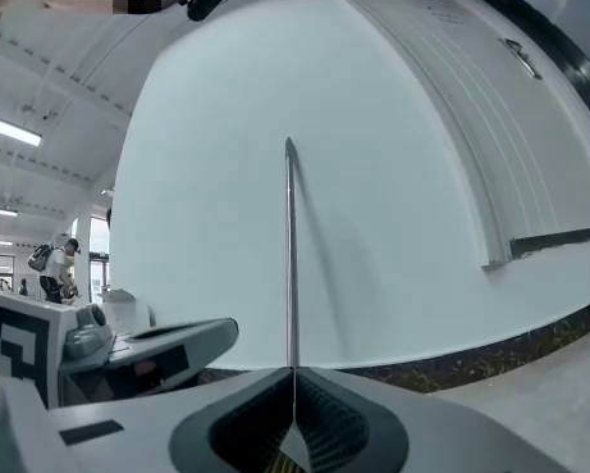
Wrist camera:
Q: How far is the surface at <426, 230> from where the picture was taken?
A: The surface at <426, 230> is at a depth of 0.417 meters.
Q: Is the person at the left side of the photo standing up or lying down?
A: Standing up
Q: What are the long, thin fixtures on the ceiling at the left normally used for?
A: They are used to light up the room.
Q: Distance of the spot at <291, 257> from the lens?
A: The spot at <291, 257> appears at a camera distance of 0.493 meters.
Q: What's the distance to the surface at <254, 250> from the camera position?
A: The surface at <254, 250> lies at roughly 0.532 meters from the camera.
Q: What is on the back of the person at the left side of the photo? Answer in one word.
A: Backpack
Q: Is the surface at <383, 242> more than 0.79 meters from where the picture was taken? (Y/N)
A: N.
